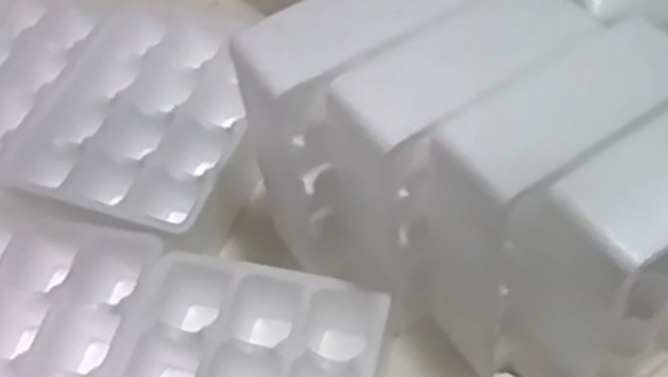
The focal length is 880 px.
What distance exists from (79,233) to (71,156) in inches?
3.11

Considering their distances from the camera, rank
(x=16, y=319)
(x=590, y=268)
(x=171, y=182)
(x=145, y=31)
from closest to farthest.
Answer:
(x=590, y=268) → (x=16, y=319) → (x=171, y=182) → (x=145, y=31)

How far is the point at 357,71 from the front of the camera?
0.570 metres

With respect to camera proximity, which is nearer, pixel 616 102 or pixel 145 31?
pixel 616 102

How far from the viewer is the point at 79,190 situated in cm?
73.9

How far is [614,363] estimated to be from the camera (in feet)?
1.937

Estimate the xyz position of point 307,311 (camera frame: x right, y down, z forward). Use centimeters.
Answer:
(-1.9, 9.2, 66.4)

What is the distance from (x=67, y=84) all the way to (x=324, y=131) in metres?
0.307

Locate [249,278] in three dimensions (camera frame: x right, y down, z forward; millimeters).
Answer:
(-64, 69, 682)

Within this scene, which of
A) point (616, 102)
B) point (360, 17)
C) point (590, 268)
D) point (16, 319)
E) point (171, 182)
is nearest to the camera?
point (590, 268)

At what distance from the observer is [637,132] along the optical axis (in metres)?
0.522

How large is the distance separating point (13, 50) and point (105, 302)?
0.296 m

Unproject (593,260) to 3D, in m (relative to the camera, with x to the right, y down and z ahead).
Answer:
(0.144, 0.040, 0.481)

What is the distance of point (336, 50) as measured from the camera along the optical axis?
0.580 m

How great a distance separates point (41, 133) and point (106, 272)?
15.7 centimetres

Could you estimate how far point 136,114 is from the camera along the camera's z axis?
788 millimetres

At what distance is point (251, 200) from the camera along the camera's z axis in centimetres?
79.3

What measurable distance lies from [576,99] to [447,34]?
0.100m

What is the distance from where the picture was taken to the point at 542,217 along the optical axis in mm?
491

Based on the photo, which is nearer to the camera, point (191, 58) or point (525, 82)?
point (525, 82)

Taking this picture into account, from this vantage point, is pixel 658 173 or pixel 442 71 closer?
pixel 658 173

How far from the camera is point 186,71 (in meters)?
0.817

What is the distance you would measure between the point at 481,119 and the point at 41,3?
1.748 ft
